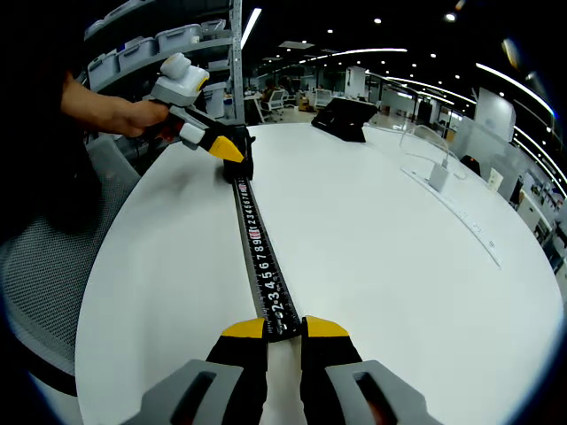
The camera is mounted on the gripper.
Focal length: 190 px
What's the distance from my viewpoint to the case at x=240, y=165? Report lengths in centimeters. Reply in plain English.
The camera sees the case at x=240, y=165 at a depth of 27.0 cm.
I want to know how far the blade at x=258, y=253 is from the camera. Report lengths in centimeters. Reply in plain English.
From where the picture was taken, the blade at x=258, y=253 is about 16.3 cm away.
I'd like to know how much farther the spot at x=394, y=162 is than the spot at x=336, y=240 from where the camera is. Report lengths in centimeters. Reply in plain English.
Taking the spot at x=336, y=240 as the reference, the spot at x=394, y=162 is farther away by 17.9 cm.
